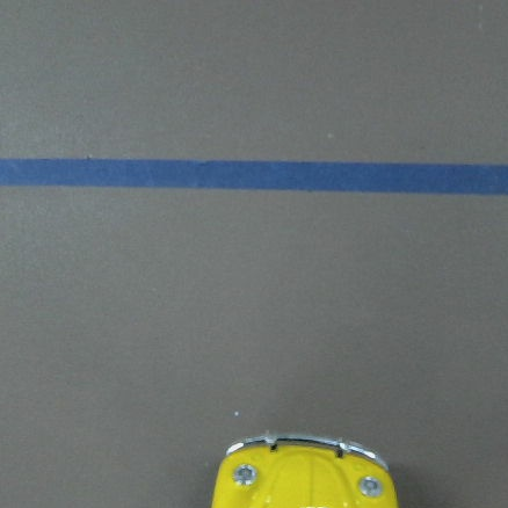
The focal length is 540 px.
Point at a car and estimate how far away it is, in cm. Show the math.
Position in the image: (295, 495)
Edges: (213, 495), (396, 495)
Apparent size = 396 − 213 = 183 px
Real size ≈ 4.6 cm
Distance from the camera = focal length × real size ÷ apparent size = 540 × 4.6 ÷ 183 = 13.6 cm
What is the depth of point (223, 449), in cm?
17.4
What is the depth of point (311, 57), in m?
0.184
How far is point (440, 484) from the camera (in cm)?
16.6
